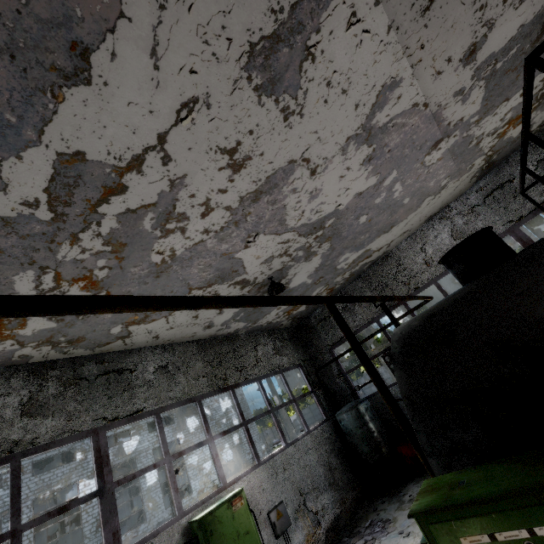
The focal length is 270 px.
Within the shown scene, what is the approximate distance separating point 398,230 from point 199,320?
741 cm

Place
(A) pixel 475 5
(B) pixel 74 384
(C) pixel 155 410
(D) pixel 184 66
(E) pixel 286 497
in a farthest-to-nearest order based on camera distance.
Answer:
(E) pixel 286 497 > (C) pixel 155 410 > (B) pixel 74 384 > (A) pixel 475 5 > (D) pixel 184 66

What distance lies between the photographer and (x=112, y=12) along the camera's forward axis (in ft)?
8.07

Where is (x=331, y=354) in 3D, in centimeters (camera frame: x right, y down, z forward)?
(273, 374, 1241)

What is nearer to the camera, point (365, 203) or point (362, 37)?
point (362, 37)

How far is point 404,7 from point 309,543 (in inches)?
463

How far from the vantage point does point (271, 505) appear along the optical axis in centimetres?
760

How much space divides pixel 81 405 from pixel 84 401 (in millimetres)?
107

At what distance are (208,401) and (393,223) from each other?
3275 centimetres

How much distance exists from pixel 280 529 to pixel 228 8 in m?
10.6

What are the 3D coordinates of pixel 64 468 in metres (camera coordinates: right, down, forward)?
(-17.04, 16.13, 22.30)

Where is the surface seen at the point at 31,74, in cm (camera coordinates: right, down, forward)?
(-226, -185, 255)

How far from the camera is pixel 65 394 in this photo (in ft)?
20.6

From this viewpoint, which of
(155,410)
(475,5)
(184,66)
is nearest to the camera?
(184,66)

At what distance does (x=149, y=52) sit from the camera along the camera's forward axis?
2.79 m

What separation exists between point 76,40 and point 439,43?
4.92 meters

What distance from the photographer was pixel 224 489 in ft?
23.5

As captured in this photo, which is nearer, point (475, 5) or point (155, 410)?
point (475, 5)

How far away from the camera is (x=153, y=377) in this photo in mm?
7777

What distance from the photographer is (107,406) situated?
262 inches

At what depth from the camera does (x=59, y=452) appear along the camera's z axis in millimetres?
22703

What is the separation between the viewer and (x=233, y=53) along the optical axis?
3.13m

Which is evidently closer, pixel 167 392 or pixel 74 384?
pixel 74 384
